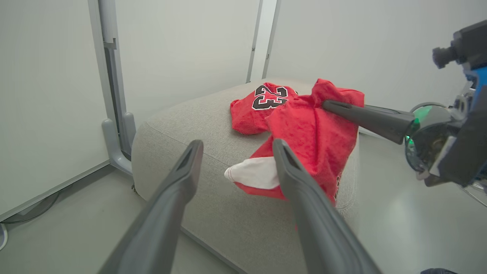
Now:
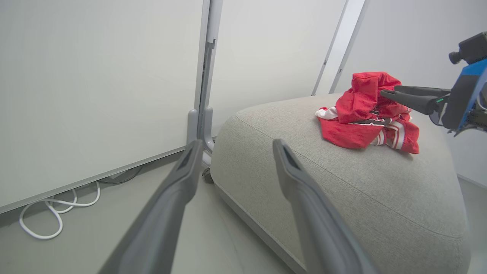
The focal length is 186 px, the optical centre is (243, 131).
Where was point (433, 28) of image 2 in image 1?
[339, 10]
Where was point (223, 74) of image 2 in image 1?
[137, 75]
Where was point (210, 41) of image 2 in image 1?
[110, 41]
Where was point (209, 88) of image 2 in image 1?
[122, 93]
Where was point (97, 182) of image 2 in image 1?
[2, 224]
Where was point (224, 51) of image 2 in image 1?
[131, 50]
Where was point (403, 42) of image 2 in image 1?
[316, 25]
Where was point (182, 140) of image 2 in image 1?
[103, 153]
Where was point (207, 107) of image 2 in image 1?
[126, 113]
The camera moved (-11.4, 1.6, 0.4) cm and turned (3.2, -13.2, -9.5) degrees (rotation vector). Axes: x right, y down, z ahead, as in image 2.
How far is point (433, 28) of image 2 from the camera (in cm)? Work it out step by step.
In image 1: (339, 10)
Lens distortion: too large to triangulate
Depth ≈ 92.4 cm
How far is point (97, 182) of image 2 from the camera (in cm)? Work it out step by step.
In image 1: (2, 224)
Lens distortion: too large to triangulate
Depth ≈ 61.7 cm
